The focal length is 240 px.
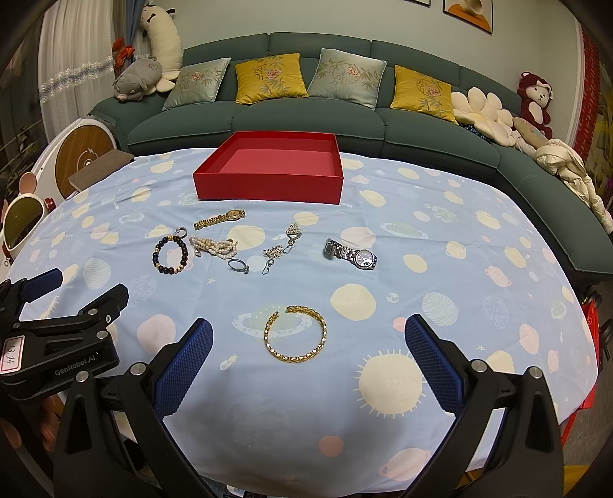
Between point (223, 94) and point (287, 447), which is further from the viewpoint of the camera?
point (223, 94)

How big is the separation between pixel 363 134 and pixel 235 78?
973 mm

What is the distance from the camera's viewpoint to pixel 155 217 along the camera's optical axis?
327mm

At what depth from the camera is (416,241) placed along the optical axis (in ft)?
1.01

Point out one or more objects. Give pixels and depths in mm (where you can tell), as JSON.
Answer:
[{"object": "gold chain bracelet", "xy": [296, 332]}, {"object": "light blue planet-print cloth", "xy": [422, 268], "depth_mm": 271}, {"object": "dark bead bracelet", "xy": [171, 255]}, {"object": "ring", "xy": [238, 265]}, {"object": "gold watch", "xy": [220, 218], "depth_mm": 328}, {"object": "silver watch", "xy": [351, 255], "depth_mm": 284}]

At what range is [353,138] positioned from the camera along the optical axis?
0.94 m

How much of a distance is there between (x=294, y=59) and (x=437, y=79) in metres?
0.99

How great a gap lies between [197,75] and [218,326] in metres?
1.61

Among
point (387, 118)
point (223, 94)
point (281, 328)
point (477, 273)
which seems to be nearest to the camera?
point (281, 328)

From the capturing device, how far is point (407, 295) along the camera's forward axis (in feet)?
0.79

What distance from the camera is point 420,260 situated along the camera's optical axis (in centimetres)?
28.2

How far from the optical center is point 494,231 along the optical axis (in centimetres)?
34.1

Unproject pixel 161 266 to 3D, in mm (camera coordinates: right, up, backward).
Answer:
(-180, -23, -252)

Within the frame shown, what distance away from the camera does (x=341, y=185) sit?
339mm

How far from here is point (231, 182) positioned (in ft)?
1.12

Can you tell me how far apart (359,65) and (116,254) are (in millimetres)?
1468

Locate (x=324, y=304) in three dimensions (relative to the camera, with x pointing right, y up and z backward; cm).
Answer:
(1.8, -5.6, -23.2)

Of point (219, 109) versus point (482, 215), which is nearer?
point (482, 215)
